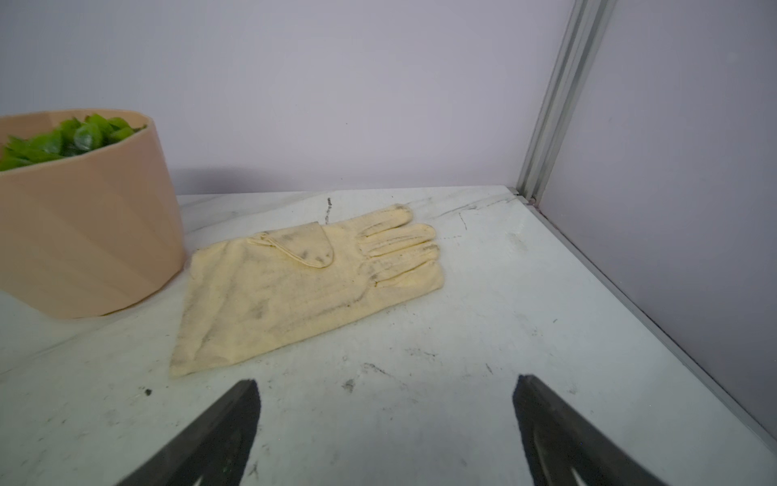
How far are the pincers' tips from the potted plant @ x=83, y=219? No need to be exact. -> 21 cm
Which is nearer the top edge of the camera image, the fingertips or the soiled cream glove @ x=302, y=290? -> the soiled cream glove @ x=302, y=290
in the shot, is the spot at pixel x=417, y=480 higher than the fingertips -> no
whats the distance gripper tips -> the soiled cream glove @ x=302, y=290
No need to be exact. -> 17 cm
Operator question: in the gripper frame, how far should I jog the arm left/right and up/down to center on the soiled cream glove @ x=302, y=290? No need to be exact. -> left by 7 cm; down by 6 cm
